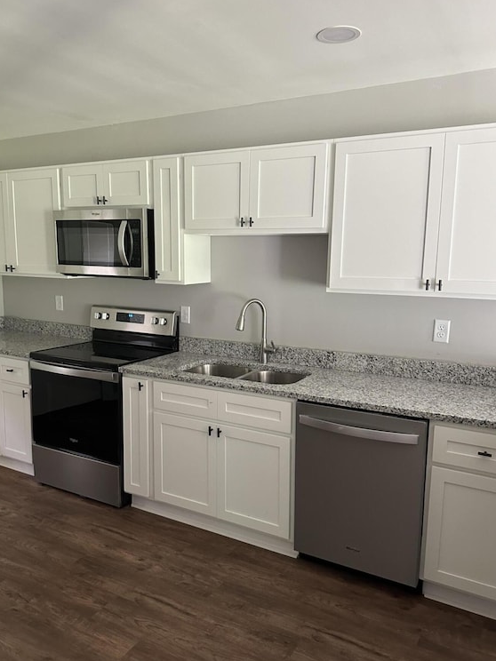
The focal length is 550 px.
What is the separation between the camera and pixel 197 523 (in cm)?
312

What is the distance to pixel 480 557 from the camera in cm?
233

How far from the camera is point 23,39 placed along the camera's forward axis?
7.41ft

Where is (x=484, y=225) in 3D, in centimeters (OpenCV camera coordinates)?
(104, -46, 246)

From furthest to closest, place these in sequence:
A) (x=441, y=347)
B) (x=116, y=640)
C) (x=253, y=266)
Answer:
(x=253, y=266) > (x=441, y=347) > (x=116, y=640)

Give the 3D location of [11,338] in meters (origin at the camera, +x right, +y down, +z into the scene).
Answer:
(-1.80, 0.06, 4.12)

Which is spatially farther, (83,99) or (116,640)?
(83,99)

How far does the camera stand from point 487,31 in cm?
216

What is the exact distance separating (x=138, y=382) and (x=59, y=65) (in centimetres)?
166

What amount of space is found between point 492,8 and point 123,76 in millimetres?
1679

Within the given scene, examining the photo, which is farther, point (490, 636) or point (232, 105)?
point (232, 105)

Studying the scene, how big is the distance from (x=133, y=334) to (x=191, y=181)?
3.88 ft

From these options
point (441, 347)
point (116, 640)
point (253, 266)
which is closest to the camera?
point (116, 640)

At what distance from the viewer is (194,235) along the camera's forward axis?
334cm

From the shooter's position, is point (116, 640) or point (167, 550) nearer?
point (116, 640)

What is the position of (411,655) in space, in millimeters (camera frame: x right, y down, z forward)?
(638, 1273, 2146)

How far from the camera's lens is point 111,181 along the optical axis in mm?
3443

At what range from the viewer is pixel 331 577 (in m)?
2.65

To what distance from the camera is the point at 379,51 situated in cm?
238

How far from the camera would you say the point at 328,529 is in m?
2.64

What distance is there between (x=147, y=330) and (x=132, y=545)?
1.41 meters

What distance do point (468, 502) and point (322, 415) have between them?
708mm

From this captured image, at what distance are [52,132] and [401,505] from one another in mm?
3513
